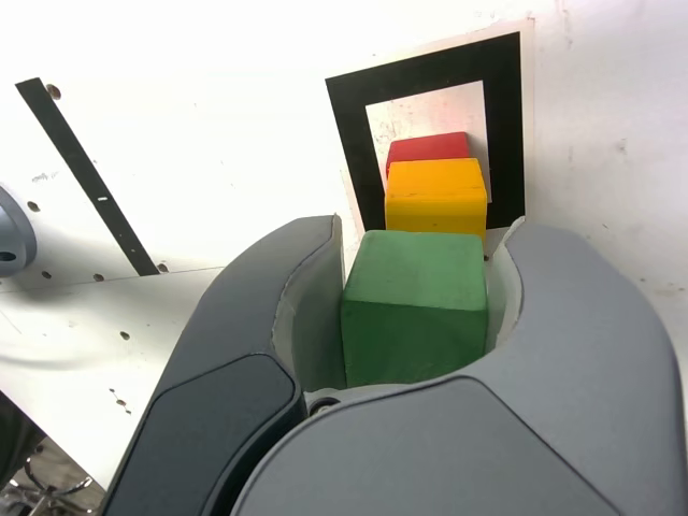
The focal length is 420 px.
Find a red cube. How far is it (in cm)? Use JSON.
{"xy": [429, 148], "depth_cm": 21.7}
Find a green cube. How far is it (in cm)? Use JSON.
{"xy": [415, 304], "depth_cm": 10.9}
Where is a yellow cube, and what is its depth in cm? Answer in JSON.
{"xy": [435, 197], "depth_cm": 17.2}
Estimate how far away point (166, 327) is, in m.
0.36
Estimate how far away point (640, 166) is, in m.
0.22
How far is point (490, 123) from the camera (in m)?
0.22
